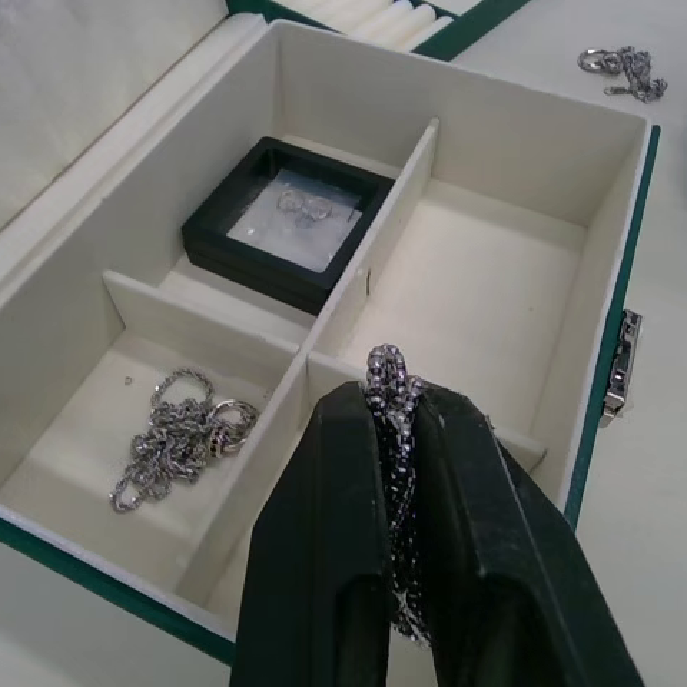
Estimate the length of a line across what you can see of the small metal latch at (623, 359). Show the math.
Actual span ~ 3.2 cm
Edges: (611, 419), (633, 313)
Span in pixels = sqrt((633 - 611)**2 + (419 - 313)**2) = 108 px
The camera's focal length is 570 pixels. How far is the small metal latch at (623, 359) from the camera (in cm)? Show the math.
Distance = focal length * actual span / span in pixels = 570 * 3.2 / 108 = 16.9 cm
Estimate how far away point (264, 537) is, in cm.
6.6
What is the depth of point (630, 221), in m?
0.184
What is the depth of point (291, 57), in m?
0.249
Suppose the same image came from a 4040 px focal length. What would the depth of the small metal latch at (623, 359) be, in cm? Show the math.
Distance = focal length * actual span / span in pixels = 4040 * 3.2 / 108 = 119.7 cm
